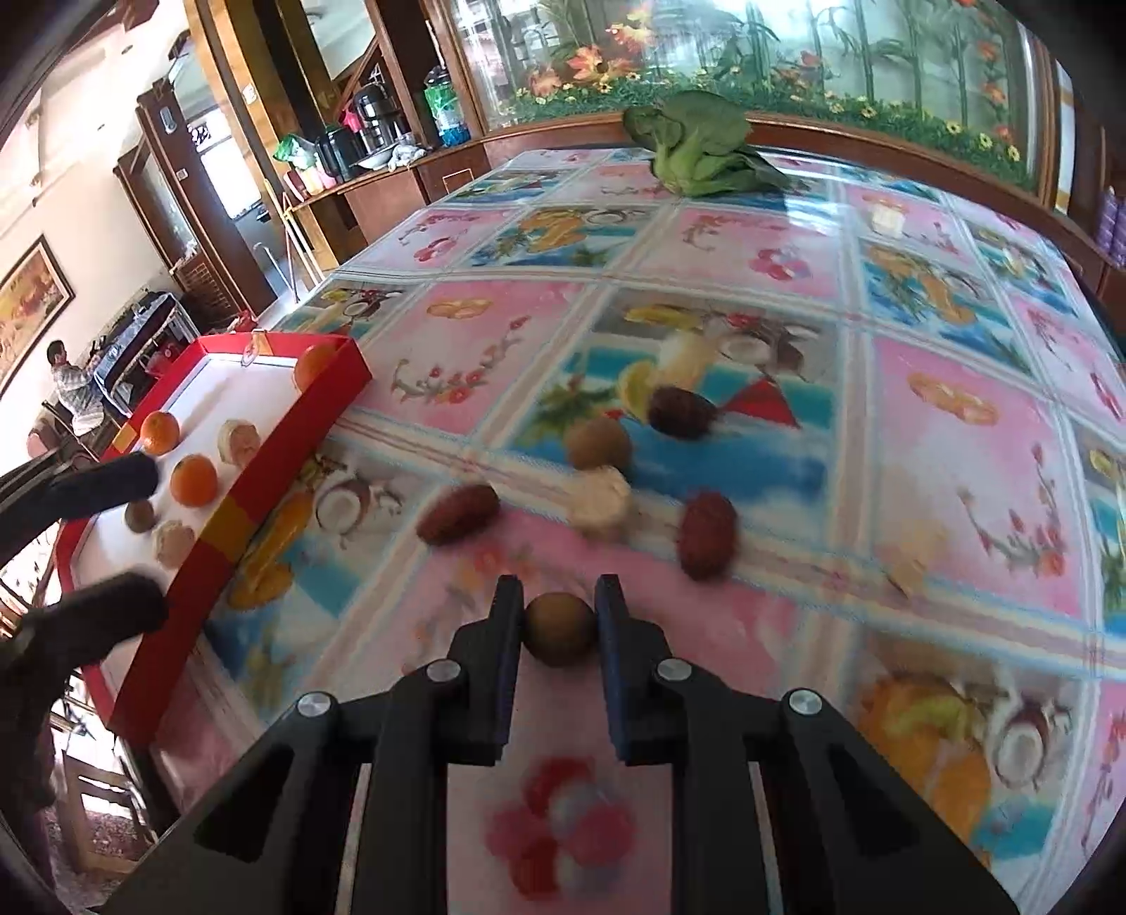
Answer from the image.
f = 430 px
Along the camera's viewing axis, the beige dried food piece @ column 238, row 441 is 19 cm out.
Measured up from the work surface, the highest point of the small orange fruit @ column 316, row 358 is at 3 cm.
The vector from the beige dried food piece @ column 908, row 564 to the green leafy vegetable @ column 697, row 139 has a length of 35 cm.
